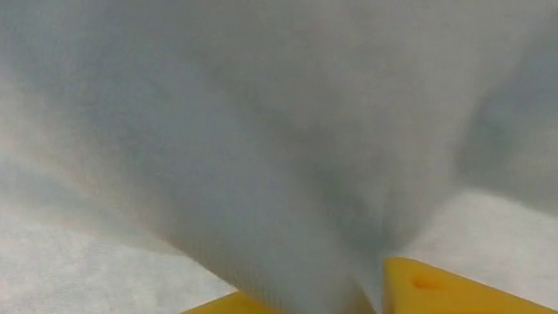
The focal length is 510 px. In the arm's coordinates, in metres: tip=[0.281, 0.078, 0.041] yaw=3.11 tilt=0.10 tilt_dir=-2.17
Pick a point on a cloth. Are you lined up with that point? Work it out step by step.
Cloth: at (260, 25)
Going straight down, the gripper lands at: (350, 215)
Error right in the image ≈ -0.017 m
Error up in the image ≈ 0.043 m
Image right, in the arm's axes = (cos(yaw), sin(yaw)) = (cos(3.11), sin(3.11)) = (-1.000, 0.032)
Image up, in the arm's axes = (-sin(yaw), cos(yaw)) = (-0.032, -1.000)
Move = error right × image right + error up × image up = -0.017 × (-1.000, 0.032) + 0.043 × (-0.032, -1.000) = (0.016, -0.044) m
Target = tip + move = (0.281, 0.078) + (0.016, -0.044) = (0.297, 0.034) m
Distance to move = √(0.016² + (-0.044)²) = 0.047 m
Lined up (within 0.02 m)? 0.047 ≥ 0.02, so no
